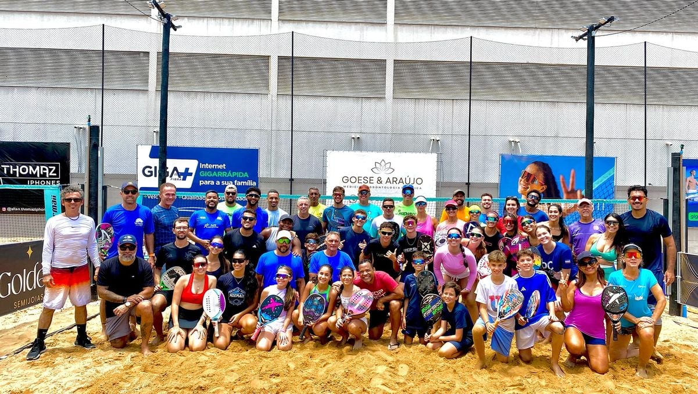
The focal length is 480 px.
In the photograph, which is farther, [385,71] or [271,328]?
[385,71]

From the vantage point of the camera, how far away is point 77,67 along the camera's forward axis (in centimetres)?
1648

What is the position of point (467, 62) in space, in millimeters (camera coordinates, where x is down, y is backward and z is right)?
(-4719, -16797, 4159)

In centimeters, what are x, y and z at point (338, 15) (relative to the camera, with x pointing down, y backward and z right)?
(-658, -1734, -38)

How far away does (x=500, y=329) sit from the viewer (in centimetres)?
488

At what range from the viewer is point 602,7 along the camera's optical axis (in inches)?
687

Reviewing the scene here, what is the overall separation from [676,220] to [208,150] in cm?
1215

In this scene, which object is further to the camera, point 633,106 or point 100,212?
point 633,106

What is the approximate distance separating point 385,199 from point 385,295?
1543 millimetres

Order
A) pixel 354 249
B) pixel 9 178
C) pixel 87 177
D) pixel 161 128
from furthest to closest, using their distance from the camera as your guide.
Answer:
pixel 9 178 → pixel 161 128 → pixel 87 177 → pixel 354 249

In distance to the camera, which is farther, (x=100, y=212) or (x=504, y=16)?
(x=504, y=16)

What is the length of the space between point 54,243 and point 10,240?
1030cm

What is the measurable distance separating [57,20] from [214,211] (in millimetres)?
14918

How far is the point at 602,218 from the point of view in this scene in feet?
34.3

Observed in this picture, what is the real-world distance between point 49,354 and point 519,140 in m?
15.0

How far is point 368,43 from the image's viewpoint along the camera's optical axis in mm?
17000

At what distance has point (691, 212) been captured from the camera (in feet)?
52.7

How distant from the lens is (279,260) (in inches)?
228

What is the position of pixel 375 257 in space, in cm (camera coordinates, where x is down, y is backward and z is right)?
(76, -601, 33)

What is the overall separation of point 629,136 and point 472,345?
48.1 ft

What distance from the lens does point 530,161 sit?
16.1 meters

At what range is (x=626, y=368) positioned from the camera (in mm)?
4805

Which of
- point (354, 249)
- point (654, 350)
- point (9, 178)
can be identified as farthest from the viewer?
point (9, 178)
